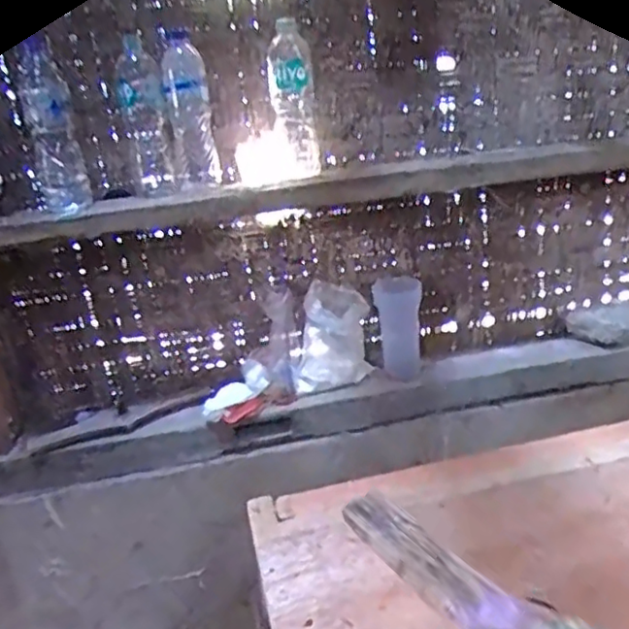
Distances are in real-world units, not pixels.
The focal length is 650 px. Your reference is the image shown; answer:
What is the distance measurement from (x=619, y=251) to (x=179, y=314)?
808 mm

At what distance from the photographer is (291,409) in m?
1.08

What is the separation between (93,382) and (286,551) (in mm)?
619

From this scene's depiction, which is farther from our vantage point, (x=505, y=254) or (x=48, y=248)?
(x=505, y=254)

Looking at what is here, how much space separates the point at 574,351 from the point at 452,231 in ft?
1.00

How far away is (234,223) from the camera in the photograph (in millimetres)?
1058

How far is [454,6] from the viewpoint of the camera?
100.9 centimetres

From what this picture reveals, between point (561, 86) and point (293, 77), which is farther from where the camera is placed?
point (561, 86)

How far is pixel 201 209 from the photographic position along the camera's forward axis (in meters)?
0.98

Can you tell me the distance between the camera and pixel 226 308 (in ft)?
3.68

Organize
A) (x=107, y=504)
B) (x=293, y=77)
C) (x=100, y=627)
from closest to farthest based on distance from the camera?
(x=293, y=77) < (x=107, y=504) < (x=100, y=627)

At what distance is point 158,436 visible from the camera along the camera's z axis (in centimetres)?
104.7

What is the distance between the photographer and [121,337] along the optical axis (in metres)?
1.12

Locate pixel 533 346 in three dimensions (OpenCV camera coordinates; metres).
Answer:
(0.398, 0.057, 1.173)

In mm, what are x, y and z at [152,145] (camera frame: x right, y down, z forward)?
(-243, -255, 971)

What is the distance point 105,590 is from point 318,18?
1.01m

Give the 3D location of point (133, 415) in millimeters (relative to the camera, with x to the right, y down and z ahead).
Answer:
(-299, 167, 1066)

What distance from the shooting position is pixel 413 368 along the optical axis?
1.15 meters

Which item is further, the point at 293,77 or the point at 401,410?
the point at 401,410

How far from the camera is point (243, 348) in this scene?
1.14 m

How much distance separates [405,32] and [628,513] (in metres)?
0.76

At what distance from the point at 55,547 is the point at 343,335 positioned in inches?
23.44

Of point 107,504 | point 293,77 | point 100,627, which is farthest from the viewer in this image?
point 100,627
